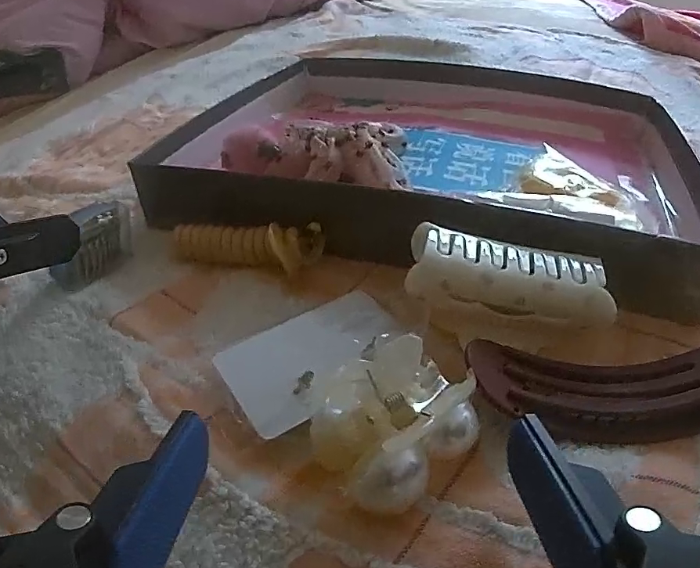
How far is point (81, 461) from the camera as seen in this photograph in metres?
0.139

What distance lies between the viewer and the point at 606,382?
0.145m

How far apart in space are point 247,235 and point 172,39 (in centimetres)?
67.3

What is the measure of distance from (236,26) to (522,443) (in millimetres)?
855

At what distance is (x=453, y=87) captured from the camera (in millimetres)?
364

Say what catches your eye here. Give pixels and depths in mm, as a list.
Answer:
- dark tray (387, 222): 198 mm
- pearl hair clip (395, 441): 115 mm

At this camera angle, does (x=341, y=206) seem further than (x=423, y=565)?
Yes

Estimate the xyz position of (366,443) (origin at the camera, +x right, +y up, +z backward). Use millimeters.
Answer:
(4, -41, -118)

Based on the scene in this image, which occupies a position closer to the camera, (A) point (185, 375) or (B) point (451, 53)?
(A) point (185, 375)

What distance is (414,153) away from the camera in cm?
29.3

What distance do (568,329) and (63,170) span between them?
381mm

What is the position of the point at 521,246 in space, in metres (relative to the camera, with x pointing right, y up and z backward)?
(0.066, 0.015, -0.178)

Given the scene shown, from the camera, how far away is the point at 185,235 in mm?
218

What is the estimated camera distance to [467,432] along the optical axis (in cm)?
12.4

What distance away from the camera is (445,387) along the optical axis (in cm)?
12.5

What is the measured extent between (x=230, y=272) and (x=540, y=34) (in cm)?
63.0

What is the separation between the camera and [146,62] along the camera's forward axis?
62.9cm

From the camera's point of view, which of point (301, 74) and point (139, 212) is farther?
point (301, 74)
